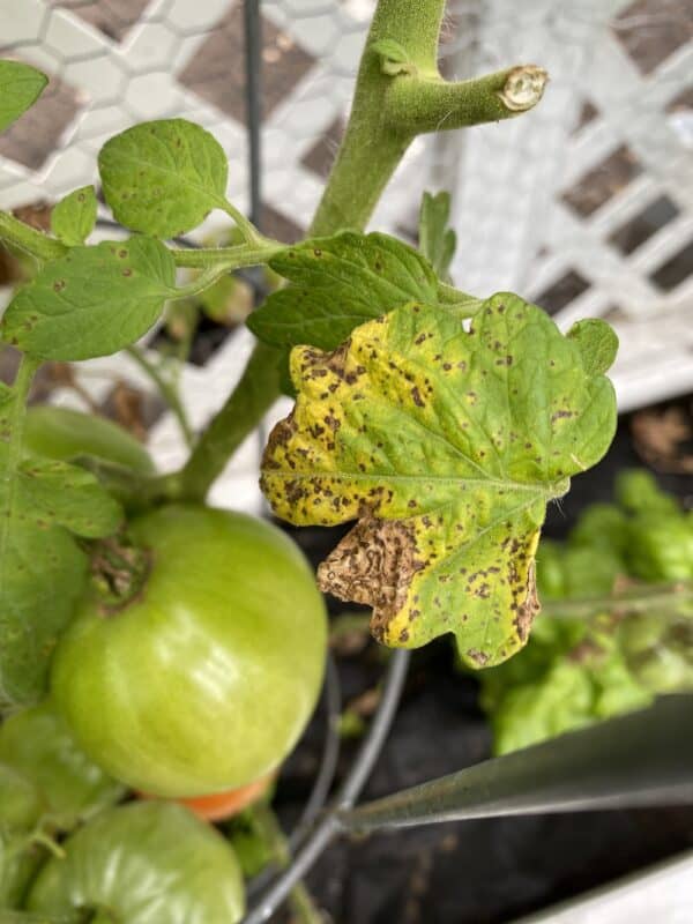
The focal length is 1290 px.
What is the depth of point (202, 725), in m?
0.33
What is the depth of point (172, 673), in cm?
32.8
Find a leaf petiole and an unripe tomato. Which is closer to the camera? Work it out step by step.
Leaf petiole: at (228, 255), depth ≈ 26.0 cm
Unripe tomato: at (198, 657), depth ≈ 32.9 cm
Compare the depths: 26.0 < 32.9
Answer: leaf petiole
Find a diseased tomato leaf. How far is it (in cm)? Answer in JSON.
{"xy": [439, 467], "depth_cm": 24.5}
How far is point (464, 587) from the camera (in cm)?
24.4
